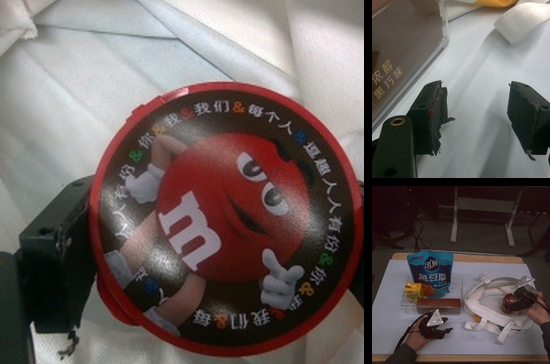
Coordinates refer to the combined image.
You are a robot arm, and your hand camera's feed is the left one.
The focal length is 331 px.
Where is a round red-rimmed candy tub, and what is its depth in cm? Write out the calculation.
Position in the image: (226, 219)
Edge pixels: (90, 219), (361, 219)
Apparent size = 361 − 90 = 271 px
Real size ≈ 6.6 cm
Distance from the camera = focal length × real size ÷ apparent size = 331 × 6.6 ÷ 271 = 8.1 cm
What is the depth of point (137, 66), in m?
0.19
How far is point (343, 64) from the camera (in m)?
0.13
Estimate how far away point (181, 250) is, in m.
0.08
